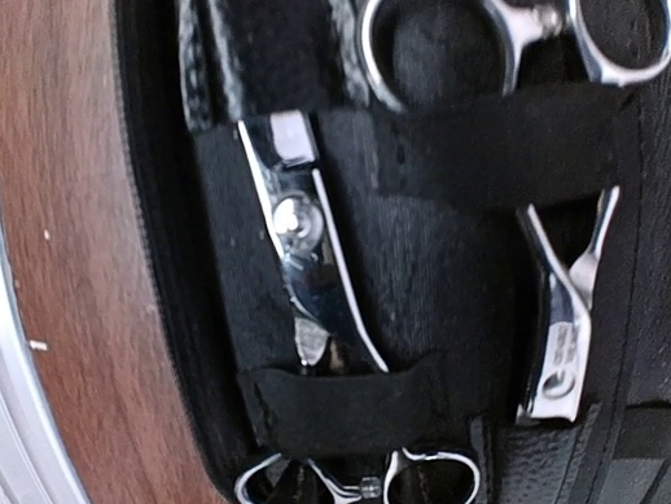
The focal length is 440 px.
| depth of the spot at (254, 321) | 8 centimetres. |
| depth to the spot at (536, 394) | 8 centimetres. |
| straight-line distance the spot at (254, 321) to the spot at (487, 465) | 6 centimetres. |
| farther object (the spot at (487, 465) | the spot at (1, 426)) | The spot at (1, 426). |
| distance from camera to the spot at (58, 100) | 8 centimetres. |
